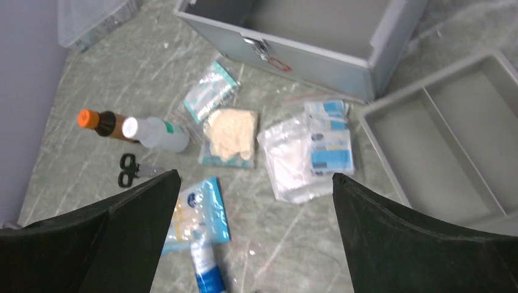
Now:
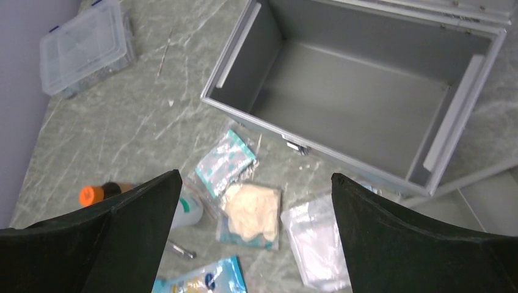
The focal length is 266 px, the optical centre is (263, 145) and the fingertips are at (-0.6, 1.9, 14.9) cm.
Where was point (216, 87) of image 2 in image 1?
[190, 4]
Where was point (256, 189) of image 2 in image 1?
[235, 112]
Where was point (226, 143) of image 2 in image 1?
[211, 73]
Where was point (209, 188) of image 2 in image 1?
[194, 115]
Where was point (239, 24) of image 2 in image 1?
out of view
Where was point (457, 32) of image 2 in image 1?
out of view
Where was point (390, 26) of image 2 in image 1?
out of view
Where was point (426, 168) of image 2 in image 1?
[372, 45]
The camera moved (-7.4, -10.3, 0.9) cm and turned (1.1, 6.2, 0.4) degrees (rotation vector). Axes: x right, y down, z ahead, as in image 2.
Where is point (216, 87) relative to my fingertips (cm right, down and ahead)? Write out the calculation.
Same point in image 1: (190, 4)
Lens distortion: small
With the camera's turn undone = (190, 4) rotated by (-1.1, -6.2, -0.4) degrees = (158, 6)
Disparity in y = 6 - 87 = -81 px
Pixels from centre = 6 - 145 = -139 px
Depth = (focal length * move down - pixels from centre * move ahead) / disparity = (266 * (-10.3) - (-139) * 0.9) / (-81) = (-2739.8 - (-125.1)) / (-81) = -2614.7 / (-81) = 32.3 cm
Right of the camera = (x - centre x) * depth / focal length = (216 - 263) * 32.3 / 266 = -5.7 cm
Down from the camera = (y - centre y) * depth / focal length = (87 - 145) * 32.3 / 266 = -7.0 cm
From the fingertips = (right, down, depth) - fingertips = (-5.7, -7.0, 32.3) - (-0.6, 1.9, 14.9) = (-5.1, -8.9, 17.4) cm
Would closing now pinch that exact spot? no
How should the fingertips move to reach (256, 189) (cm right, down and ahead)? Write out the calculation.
Same point in image 1: (235, 112)
Lens distortion: small
With the camera's turn undone = (235, 112) rotated by (-1.1, -6.2, -0.4) degrees = (205, 117)
Disparity in y = 117 - 189 = -72 px
Pixels from centre = 117 - 145 = -28 px
Depth = (focal length * move down - pixels from centre * move ahead) / disparity = (266 * (-10.3) - (-28) * 0.9) / (-72) = (-2739.8 - (-25.2)) / (-72) = -2714.6 / (-72) = 37.7 cm
Right of the camera = (x - centre x) * depth / focal length = (256 - 263) * 37.7 / 266 = -1.0 cm
Down from the camera = (y - centre y) * depth / focal length = (189 - 145) * 37.7 / 266 = 6.2 cm
From the fingertips = (right, down, depth) - fingertips = (-1.0, 6.2, 37.7) - (-0.6, 1.9, 14.9) = (-0.4, 4.3, 22.8) cm
Would closing now pinch that exact spot? no
